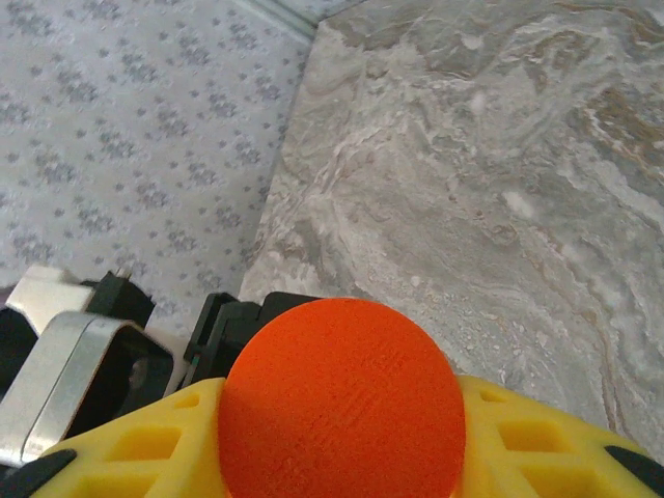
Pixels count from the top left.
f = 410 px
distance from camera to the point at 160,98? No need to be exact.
around 61 cm
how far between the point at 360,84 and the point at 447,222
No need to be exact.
around 26 cm
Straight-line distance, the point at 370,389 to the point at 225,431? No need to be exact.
around 3 cm
